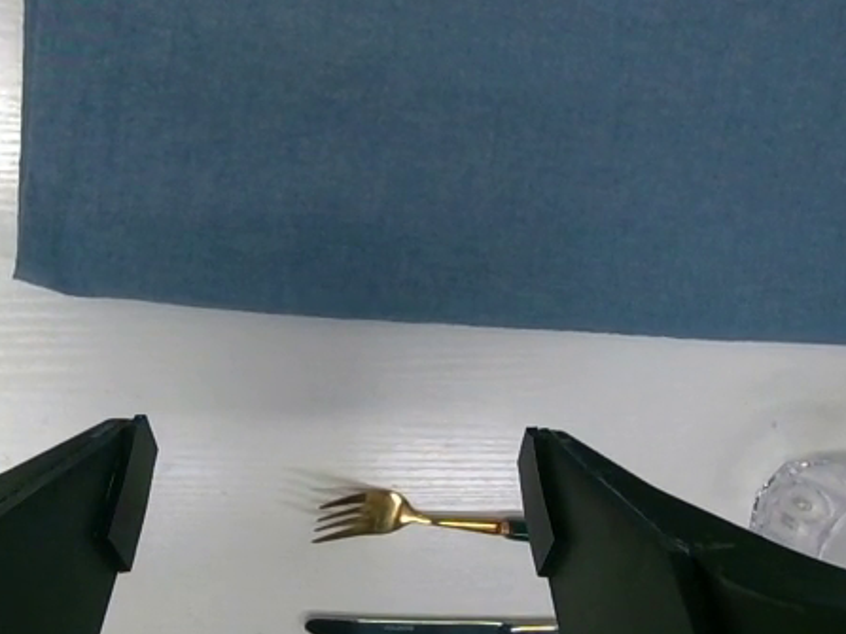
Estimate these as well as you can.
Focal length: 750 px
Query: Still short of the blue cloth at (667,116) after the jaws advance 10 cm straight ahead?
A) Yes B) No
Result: A
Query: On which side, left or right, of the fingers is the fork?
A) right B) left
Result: A
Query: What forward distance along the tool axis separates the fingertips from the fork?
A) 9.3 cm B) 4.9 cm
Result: A
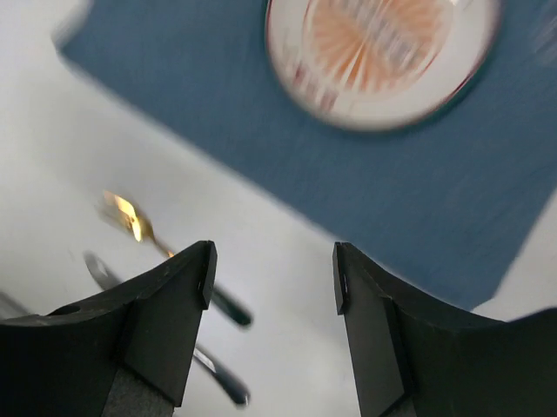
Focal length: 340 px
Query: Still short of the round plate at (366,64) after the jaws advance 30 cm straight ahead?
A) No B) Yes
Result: A
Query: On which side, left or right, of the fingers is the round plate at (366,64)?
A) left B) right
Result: B
